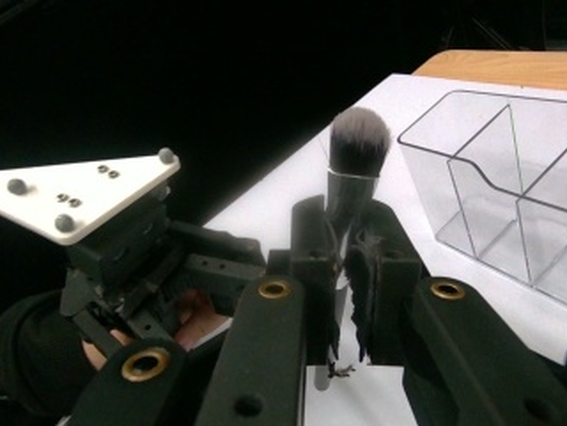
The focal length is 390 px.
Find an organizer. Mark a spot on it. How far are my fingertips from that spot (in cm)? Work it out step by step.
Where the fingertips would meet: at (331, 235), depth ≈ 11.2 cm
Organizer: at (532, 222), depth ≈ 20.5 cm
Ahead = object depth - fingertip depth = 20.5 - 11.2 = 9.3 cm
Right of the fingertips ≈ 11.5 cm
Down from the fingertips ≈ -0.1 cm
Straight-line distance = √(ahead² + right² + down²) = √(9.3² + 11.5² + (-0.1)²) = 14.8 cm
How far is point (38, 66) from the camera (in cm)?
69.1
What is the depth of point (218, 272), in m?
0.203
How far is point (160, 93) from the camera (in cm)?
84.4
